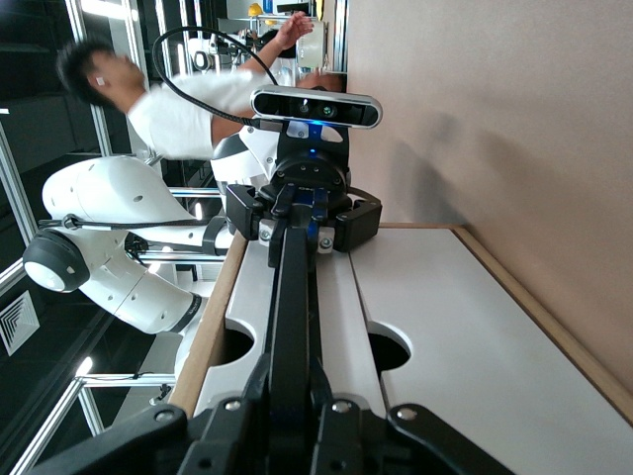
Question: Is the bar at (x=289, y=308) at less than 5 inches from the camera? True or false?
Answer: False

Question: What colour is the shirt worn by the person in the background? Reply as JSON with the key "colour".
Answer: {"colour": "white"}

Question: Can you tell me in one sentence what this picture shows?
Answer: A robot arm with a black gripper and a camera mounted on it is beside a white-panelled surface with wooden edges, with a person standing in the background and the whole view turned sideways.

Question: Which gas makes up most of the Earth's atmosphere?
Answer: Nitrogen

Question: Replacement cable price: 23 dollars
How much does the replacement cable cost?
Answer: 23 dollars

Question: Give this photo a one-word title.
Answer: Robotics

